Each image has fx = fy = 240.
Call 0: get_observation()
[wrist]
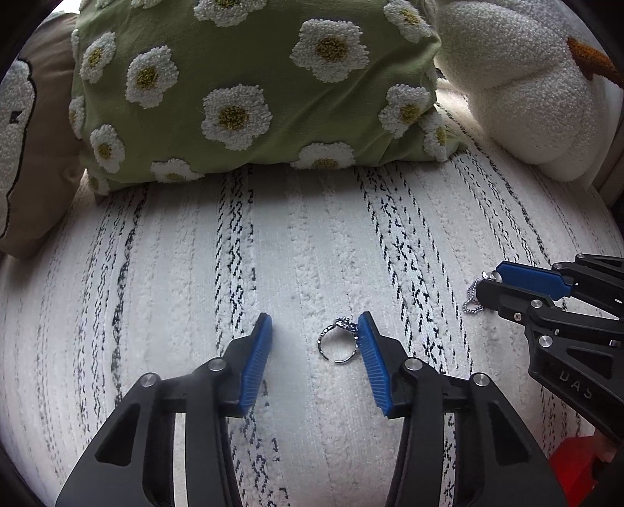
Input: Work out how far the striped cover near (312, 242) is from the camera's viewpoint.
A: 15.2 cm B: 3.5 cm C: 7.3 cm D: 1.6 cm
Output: A
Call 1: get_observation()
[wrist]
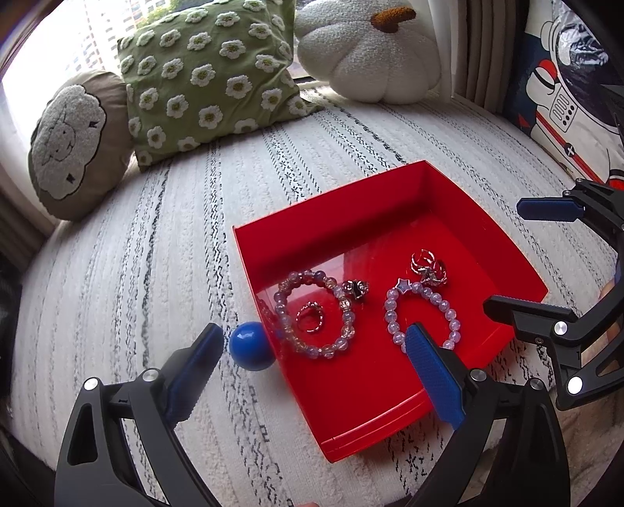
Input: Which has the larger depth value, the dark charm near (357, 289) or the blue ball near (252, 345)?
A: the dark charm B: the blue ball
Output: A
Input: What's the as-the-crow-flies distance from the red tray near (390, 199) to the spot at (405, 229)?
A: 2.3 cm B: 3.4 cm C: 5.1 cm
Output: B
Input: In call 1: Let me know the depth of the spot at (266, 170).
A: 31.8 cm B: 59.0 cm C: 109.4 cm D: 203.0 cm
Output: A
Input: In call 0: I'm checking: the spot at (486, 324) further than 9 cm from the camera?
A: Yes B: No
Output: A
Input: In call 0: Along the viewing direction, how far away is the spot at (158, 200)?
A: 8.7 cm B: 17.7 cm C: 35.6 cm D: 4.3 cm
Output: B
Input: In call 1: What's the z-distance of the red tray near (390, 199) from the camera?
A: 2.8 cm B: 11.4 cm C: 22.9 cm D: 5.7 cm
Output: C
